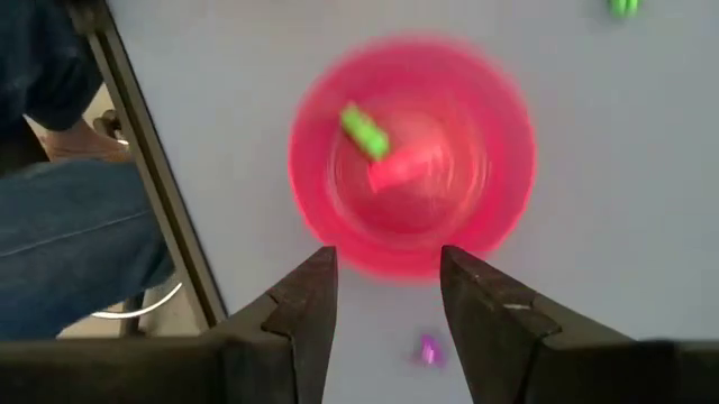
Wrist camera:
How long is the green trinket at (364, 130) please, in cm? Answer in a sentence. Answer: Judging from the image, the green trinket at (364, 130) is about 3.5 centimetres long.
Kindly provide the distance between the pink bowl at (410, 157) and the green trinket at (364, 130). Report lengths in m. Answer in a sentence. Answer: The estimated distance from the green trinket at (364, 130) to the pink bowl at (410, 157) is 0.033 metres.
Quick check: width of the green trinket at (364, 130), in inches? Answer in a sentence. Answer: From the image, the width of the green trinket at (364, 130) is estimated at 0.6 inches.
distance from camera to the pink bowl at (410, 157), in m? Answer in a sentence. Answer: In this image, the depth of the pink bowl at (410, 157) is roughly 0.215 metres.
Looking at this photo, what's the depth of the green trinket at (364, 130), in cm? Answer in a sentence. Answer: The green trinket at (364, 130) appears at a camera distance of 20.3 centimetres.
